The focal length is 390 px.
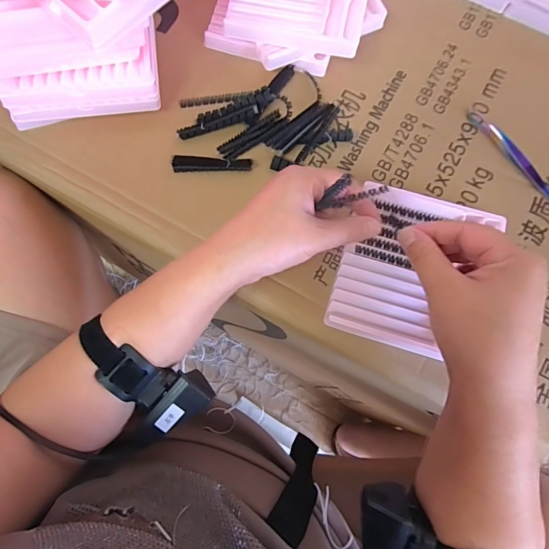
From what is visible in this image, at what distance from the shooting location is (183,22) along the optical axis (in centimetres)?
42.0

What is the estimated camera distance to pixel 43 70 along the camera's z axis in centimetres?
32.7

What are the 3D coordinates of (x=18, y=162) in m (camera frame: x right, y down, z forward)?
(-0.267, -0.116, 0.369)

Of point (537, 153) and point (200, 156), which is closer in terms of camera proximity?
point (200, 156)

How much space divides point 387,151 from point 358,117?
46mm

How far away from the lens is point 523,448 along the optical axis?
261mm

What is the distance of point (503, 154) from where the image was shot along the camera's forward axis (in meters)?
0.428

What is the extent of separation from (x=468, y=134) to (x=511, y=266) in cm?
21.2

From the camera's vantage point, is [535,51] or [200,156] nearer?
[200,156]

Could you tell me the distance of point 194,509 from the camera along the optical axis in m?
0.278

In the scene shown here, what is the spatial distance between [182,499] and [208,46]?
17.14 inches

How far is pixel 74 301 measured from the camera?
401mm

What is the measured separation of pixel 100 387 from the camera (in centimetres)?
27.6

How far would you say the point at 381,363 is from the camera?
369mm

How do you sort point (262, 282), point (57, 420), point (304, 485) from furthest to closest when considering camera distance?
point (304, 485) → point (262, 282) → point (57, 420)

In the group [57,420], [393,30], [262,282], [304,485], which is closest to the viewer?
[57,420]

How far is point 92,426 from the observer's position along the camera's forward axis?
27.7 centimetres

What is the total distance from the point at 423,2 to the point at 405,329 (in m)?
0.371

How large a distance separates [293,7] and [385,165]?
0.598 feet

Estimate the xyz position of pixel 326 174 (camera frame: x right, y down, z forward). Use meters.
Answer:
(0.036, -0.076, 0.311)

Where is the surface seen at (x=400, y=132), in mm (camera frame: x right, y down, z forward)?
(123, -143, 422)

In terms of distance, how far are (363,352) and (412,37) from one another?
0.342 m
